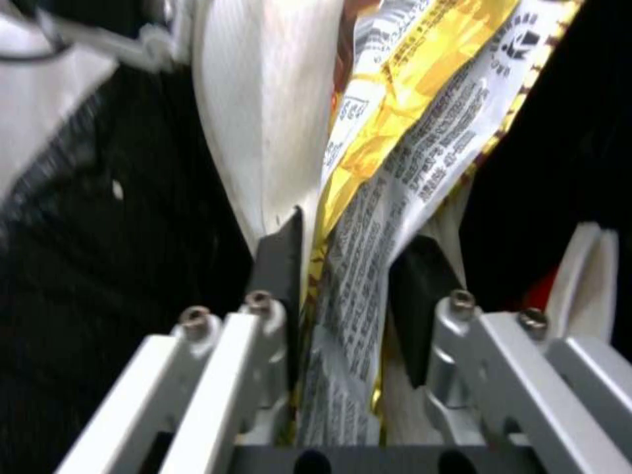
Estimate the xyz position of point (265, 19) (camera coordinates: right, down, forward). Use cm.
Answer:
(-2.0, -6.6, 12.9)

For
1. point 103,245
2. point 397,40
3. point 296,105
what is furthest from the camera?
point 103,245

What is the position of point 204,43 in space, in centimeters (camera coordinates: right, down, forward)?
(-5.3, -6.8, 15.1)

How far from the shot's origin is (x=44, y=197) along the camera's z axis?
0.145m

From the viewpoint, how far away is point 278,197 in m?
0.136

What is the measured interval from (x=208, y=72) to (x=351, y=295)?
110 mm

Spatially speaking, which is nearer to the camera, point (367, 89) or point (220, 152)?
point (367, 89)

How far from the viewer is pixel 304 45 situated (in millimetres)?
119

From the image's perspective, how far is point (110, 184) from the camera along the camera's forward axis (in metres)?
0.158

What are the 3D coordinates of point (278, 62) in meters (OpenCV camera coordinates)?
(-0.015, -0.052, 0.127)

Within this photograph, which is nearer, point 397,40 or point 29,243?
point 397,40

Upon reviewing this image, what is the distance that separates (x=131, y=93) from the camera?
16.2cm

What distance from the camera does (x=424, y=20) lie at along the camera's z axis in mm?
97

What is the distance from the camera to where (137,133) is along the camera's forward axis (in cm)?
16.4

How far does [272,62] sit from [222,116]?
0.041m

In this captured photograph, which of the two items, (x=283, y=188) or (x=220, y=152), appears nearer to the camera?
(x=283, y=188)

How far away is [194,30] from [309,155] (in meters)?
0.076

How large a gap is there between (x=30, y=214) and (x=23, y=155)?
276 millimetres

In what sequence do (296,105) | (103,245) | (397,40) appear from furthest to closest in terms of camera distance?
(103,245) → (296,105) → (397,40)

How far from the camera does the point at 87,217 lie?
154mm

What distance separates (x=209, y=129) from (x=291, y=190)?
2.41 inches

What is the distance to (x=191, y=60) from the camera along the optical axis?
15.9 cm

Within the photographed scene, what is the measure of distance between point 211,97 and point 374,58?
9.5cm
